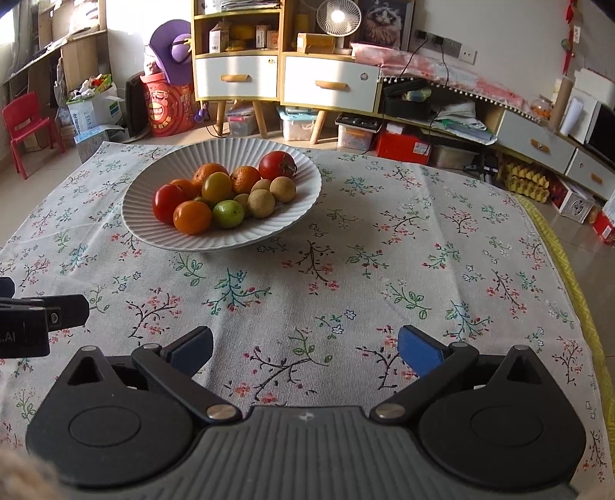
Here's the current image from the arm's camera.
Question: Judging from the image, how far is pixel column 175, row 69 from the white-drawered cabinet at column 289, row 82? Round it. Use a full sentence.
Answer: The segment joining pixel column 175, row 69 and the white-drawered cabinet at column 289, row 82 has a length of 55 cm.

Question: Judging from the image, how far is pixel column 152, row 277 from the small fan at column 338, row 17? Round it. Use a full sentence.
Answer: The segment joining pixel column 152, row 277 and the small fan at column 338, row 17 has a length of 118 cm.

Question: Judging from the image, how far is pixel column 442, row 252 from pixel column 290, row 77? Round it. Use a full sentence.
Answer: The segment joining pixel column 442, row 252 and pixel column 290, row 77 has a length of 99 cm.

